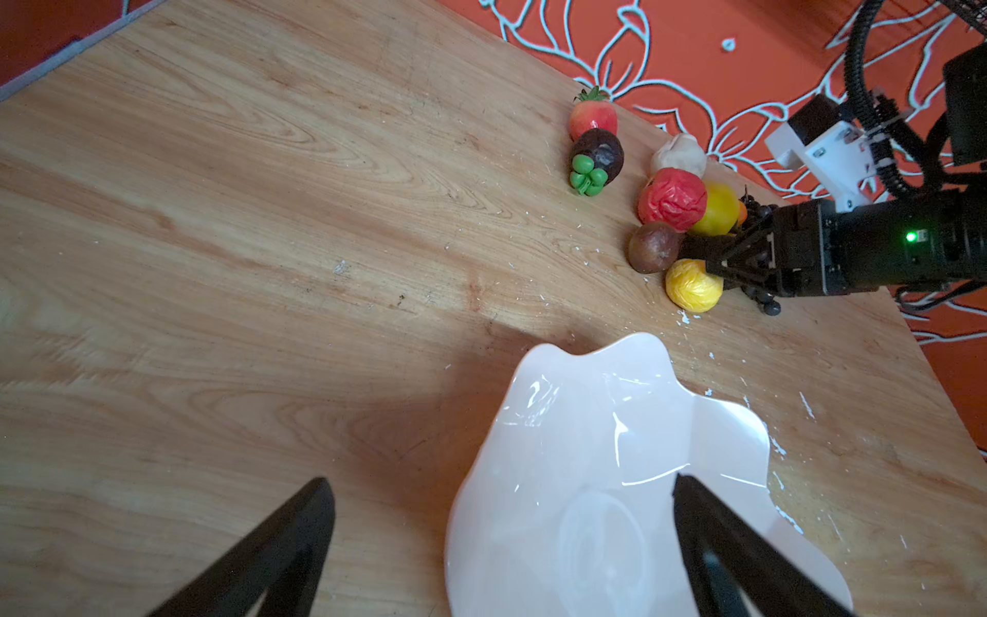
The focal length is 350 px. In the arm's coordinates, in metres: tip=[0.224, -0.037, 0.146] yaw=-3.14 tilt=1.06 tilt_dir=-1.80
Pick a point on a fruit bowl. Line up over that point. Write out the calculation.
Fruit bowl: at (560, 536)
Going straight down, the gripper lands at: (409, 513)
Gap right in the picture ≈ 0.097 m
Gap up in the picture ≈ -0.012 m
Picture right, in the arm's axes = (cos(yaw), sin(yaw)) = (cos(-3.14), sin(-3.14)) = (-1.000, -0.002)
Picture up, in the arm's axes = (-sin(yaw), cos(yaw)) = (0.002, -1.000)
Move = gap right * picture right + gap up * picture up = 0.097 * (-1.000, -0.002) + (-0.012) * (0.002, -1.000) = (-0.097, 0.012) m
Goal = tip + move = (0.224, -0.037) + (-0.097, 0.012) = (0.127, -0.025) m
Distance to move = sqrt((-0.097)^2 + 0.012^2) = 0.098 m
Lined up already (within 0.02 m)? 0.098 >= 0.02, so no
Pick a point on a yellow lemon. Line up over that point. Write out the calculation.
Yellow lemon: at (694, 288)
Going straight down, the gripper lands at: (409, 513)
Gap right in the picture ≈ 0.261 m
Gap up in the picture ≈ 0.188 m
Picture right, in the arm's axes = (cos(yaw), sin(yaw)) = (cos(-3.14), sin(-3.14)) = (-1.000, -0.002)
Picture up, in the arm's axes = (-sin(yaw), cos(yaw)) = (0.002, -1.000)
Move = gap right * picture right + gap up * picture up = 0.261 * (-1.000, -0.002) + 0.188 * (0.002, -1.000) = (-0.261, -0.189) m
Goal = tip + move = (0.224, -0.037) + (-0.261, -0.189) = (-0.037, -0.226) m
Distance to move = sqrt((-0.261)^2 + (-0.189)^2) = 0.322 m
Lined up already (within 0.02 m)? 0.322 >= 0.02, so no
